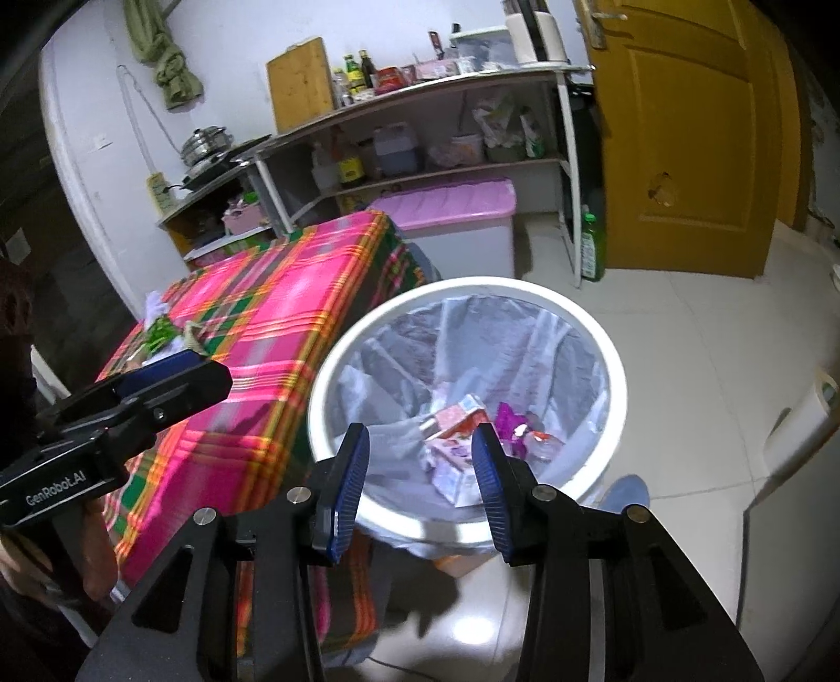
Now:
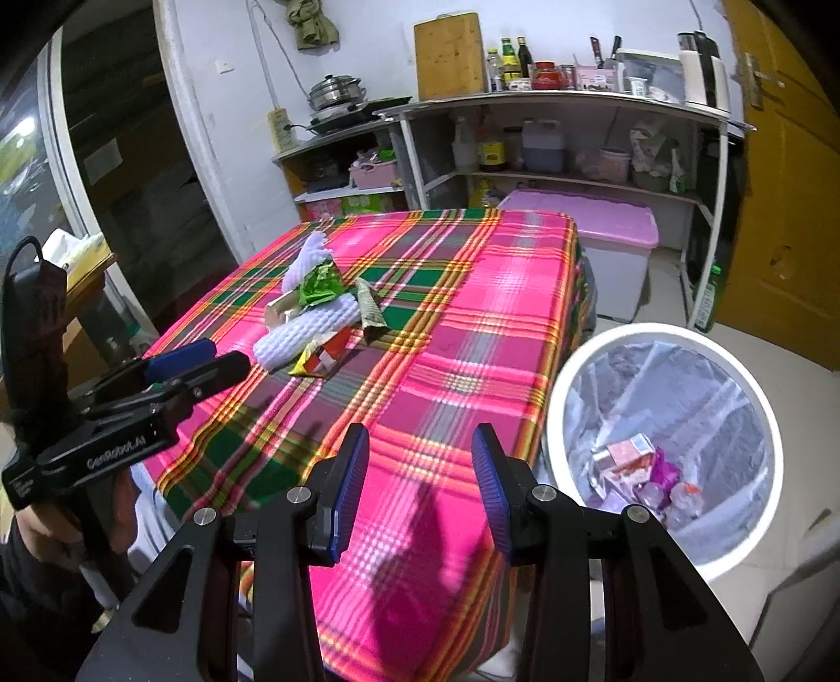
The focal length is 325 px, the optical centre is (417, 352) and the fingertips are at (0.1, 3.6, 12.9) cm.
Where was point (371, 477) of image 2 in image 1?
[175, 467]
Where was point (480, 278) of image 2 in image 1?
[278, 293]
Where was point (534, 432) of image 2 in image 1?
[282, 410]
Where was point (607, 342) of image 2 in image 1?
[380, 314]
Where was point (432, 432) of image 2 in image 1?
[215, 425]
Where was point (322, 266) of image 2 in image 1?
[159, 319]
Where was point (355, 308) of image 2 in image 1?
[182, 347]
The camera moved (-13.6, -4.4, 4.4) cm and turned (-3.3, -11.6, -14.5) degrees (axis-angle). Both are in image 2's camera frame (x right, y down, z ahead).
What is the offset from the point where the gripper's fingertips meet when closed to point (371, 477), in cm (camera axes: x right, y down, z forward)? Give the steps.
Same point in image 1: (175, 467)
Lens distortion: too large to triangulate
Depth by eye ≈ 19.6 cm
Right of the camera ≈ -2.9 cm
Down from the camera ≈ 8.0 cm
From the fingertips = (right, down, depth) - fingertips = (-2.9, 8.0, 19.6) - (0.1, 3.6, 12.9) = (-3.0, 4.4, 6.7) cm
Between the fingers? no
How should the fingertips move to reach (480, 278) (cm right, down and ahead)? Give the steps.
Same point in image 1: (278, 293)
Lens distortion: too large to triangulate
Depth by eye ≈ 33.7 cm
Right of the camera ≈ 6.7 cm
Down from the camera ≈ -8.0 cm
From the fingertips = (right, down, depth) - fingertips = (6.7, -8.0, 33.7) - (0.1, 3.6, 12.9) = (6.6, -11.6, 20.8) cm
Between the fingers? no
